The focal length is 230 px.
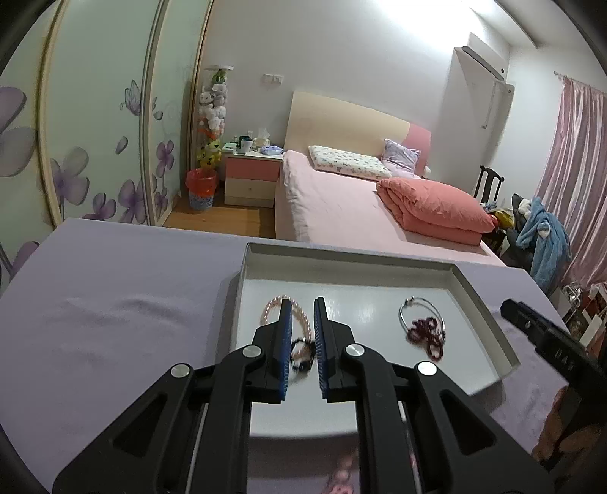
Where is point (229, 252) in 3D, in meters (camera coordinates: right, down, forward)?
(-0.097, 0.007, 0.298)

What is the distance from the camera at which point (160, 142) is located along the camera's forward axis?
1.23 metres

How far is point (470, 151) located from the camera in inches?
84.88

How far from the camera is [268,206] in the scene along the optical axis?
76.04 inches

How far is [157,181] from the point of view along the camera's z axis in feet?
4.30

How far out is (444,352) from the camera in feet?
0.72

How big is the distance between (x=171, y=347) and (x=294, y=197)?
45.12 inches

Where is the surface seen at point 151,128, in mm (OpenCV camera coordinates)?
(-908, -711, 1054)

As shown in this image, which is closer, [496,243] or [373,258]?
[373,258]

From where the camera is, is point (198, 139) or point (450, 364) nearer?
point (450, 364)

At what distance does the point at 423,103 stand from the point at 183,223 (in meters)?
2.49

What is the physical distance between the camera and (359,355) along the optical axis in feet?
0.23

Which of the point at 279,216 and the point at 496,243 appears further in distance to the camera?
the point at 496,243

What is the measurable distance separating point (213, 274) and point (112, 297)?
0.13 metres

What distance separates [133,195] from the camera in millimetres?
1059

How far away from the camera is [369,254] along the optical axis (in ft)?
0.98

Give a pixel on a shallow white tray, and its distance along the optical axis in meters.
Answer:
[468, 336], 0.242 meters

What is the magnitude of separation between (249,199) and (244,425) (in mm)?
1932
